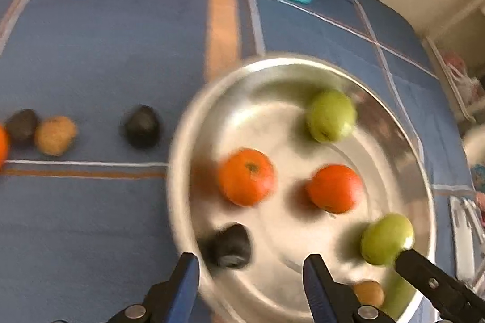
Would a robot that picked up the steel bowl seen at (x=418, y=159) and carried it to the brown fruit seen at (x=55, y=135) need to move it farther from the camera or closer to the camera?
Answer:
Closer
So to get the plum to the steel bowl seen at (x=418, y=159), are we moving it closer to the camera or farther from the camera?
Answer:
Farther
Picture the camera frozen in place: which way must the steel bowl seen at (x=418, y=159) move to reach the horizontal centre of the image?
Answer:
Left
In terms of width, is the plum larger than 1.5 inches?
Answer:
No
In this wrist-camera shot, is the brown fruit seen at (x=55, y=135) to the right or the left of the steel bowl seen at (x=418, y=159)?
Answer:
Left
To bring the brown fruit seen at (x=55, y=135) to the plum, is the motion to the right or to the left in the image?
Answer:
Right
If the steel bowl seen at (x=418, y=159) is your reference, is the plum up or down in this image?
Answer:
Down
